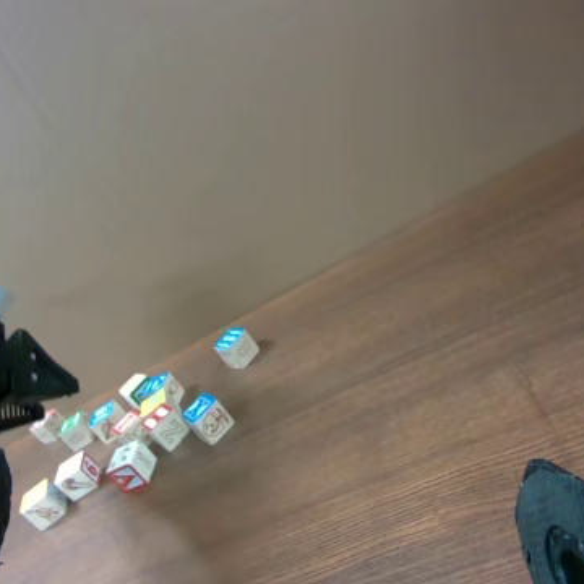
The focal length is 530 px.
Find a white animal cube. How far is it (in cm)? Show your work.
Pixel: (77, 480)
Edges: (62, 492), (93, 461)
Apparent span = √((93 - 62)² + (492 - 461)²) = 44 px
Physical span ≈ 4.1 cm
Distance from the camera = focal length × physical span / apparent span = 530 × 4.1 / 44 = 49.4 cm
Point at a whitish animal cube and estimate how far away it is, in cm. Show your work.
Pixel: (44, 502)
Edges: (29, 491), (58, 520)
Apparent span = √((58 - 29)² + (520 - 491)²) = 41 px
Physical span ≈ 4.0 cm
Distance from the camera = focal length × physical span / apparent span = 530 × 4.0 / 41 = 51.7 cm
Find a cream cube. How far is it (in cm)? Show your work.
Pixel: (133, 461)
Edges: (122, 487), (143, 445)
Apparent span = √((143 - 122)² + (487 - 445)²) = 47 px
Physical span ≈ 4.0 cm
Distance from the camera = focal length × physical span / apparent span = 530 × 4.0 / 47 = 45.1 cm
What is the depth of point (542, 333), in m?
0.352
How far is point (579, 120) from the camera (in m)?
0.554
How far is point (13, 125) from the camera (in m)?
0.567
